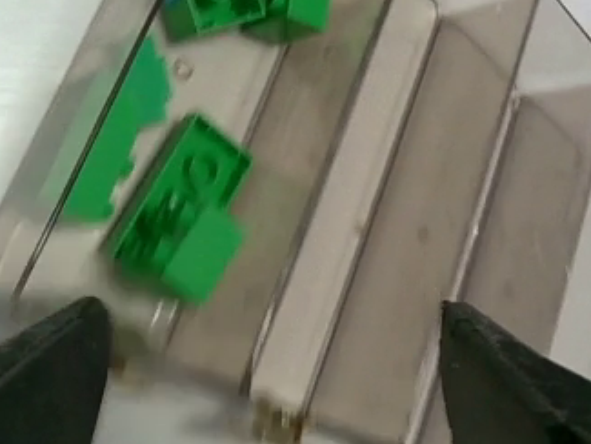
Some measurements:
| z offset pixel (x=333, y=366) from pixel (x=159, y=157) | 61 millimeters |
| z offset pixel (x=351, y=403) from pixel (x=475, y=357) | 221 millimeters |
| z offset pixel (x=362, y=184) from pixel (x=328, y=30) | 54 millimeters |
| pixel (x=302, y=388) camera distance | 320 millimeters |
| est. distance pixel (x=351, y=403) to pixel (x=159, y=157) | 152 millimeters |
